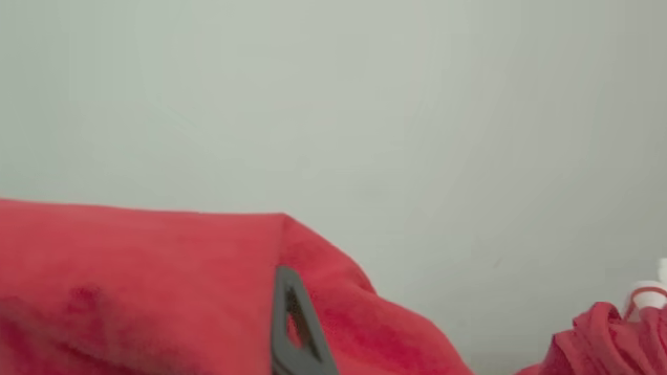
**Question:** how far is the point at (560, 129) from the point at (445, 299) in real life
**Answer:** roughly 25.7 cm

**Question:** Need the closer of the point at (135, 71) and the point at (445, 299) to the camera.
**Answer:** the point at (135, 71)

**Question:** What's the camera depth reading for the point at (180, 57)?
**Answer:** roughly 61.5 cm

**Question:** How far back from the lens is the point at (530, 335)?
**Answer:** roughly 74.0 cm

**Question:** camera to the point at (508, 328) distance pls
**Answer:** roughly 73.6 cm

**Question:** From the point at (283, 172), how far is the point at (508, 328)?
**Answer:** roughly 38.6 cm

